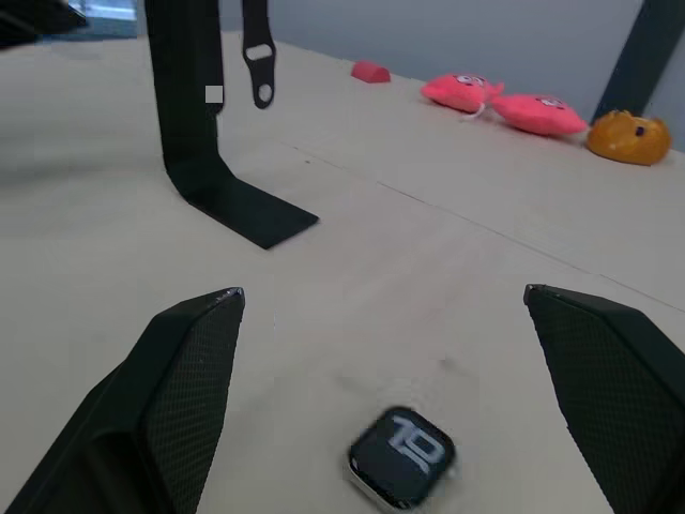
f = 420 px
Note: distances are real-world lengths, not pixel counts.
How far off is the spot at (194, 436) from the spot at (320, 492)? 0.099 meters
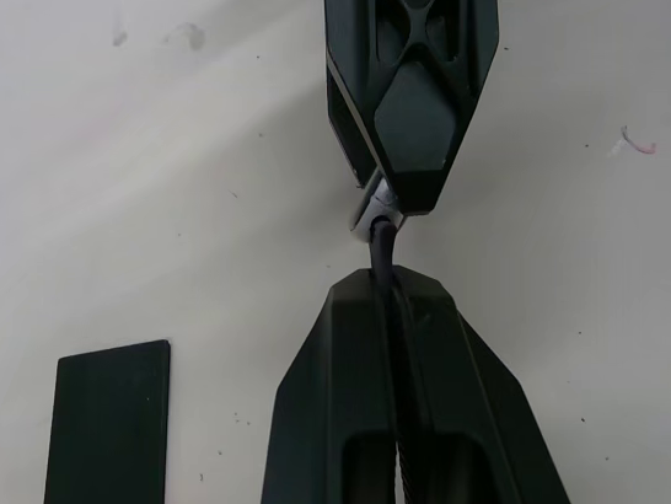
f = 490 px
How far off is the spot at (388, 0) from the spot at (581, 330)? 0.102 meters
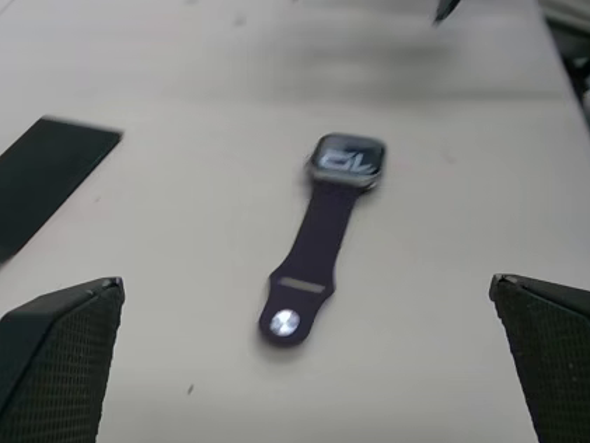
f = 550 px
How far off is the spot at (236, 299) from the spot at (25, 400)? 0.159 meters
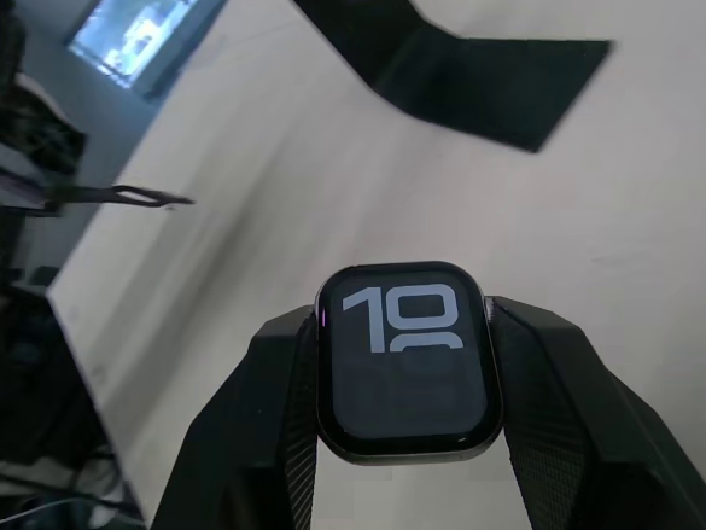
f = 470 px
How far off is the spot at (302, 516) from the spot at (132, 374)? 0.327 meters
